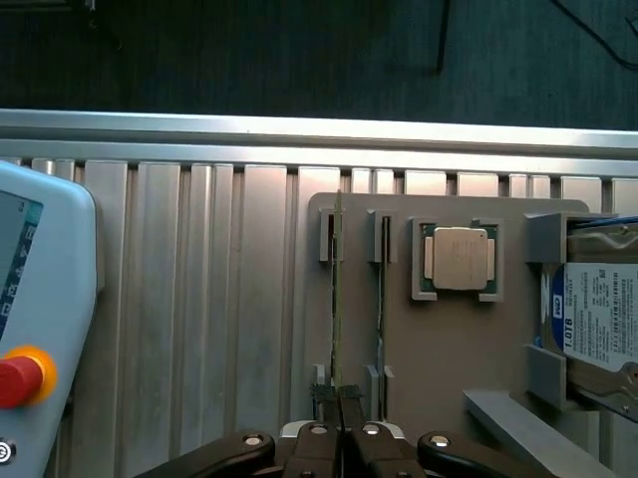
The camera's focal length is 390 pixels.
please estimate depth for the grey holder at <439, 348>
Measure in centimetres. 28.1 cm or so.
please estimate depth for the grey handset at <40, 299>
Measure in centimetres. 24.7 cm or so.
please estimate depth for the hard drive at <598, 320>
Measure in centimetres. 22.1 cm or so.
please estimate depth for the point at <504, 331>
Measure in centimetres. 28.3 cm or so.
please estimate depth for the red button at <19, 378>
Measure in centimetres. 22.6 cm or so.
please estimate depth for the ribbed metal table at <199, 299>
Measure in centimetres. 29.0 cm or so.
